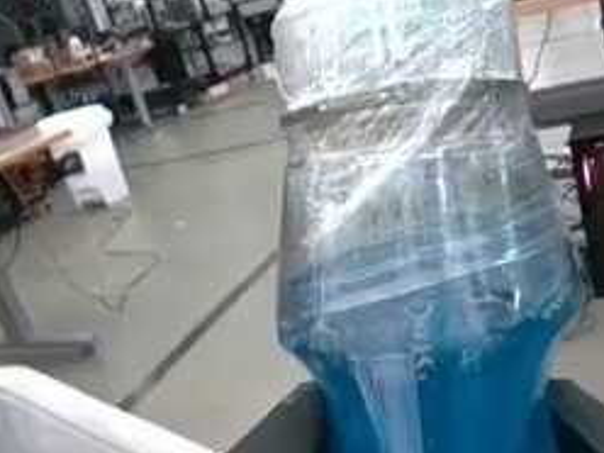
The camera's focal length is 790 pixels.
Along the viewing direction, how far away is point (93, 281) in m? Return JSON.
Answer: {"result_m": 3.61}
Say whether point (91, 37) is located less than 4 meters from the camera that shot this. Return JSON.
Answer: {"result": false}
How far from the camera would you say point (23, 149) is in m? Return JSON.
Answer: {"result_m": 2.86}
